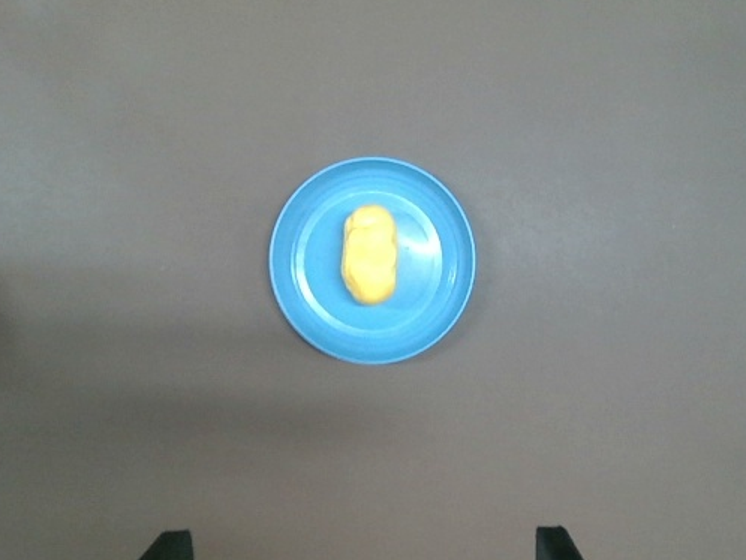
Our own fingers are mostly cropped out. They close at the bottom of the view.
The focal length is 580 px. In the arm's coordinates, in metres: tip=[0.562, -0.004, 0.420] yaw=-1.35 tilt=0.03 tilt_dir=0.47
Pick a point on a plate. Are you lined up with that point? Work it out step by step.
Plate: at (391, 331)
Where the gripper would land: (391, 353)
Gap right in the image ≈ 0.000 m
Gap up in the image ≈ 0.020 m
Image right, in the arm's axes = (cos(yaw), sin(yaw)) = (cos(-1.35), sin(-1.35)) = (0.219, -0.976)
Image up, in the arm's axes = (-sin(yaw), cos(yaw)) = (0.976, 0.219)
Move = gap right × image right + gap up × image up = 0.000 × (0.219, -0.976) + 0.020 × (0.976, 0.219) = (0.020, 0.004) m
New position = tip + move = (0.562, -0.004) + (0.020, 0.004) = (0.582, 0.000) m
Length of the move = √(0.020² + 0.004²) = 0.02040 m
Lined up (within 0.02 m)? 0.02040 ≥ 0.02, so no
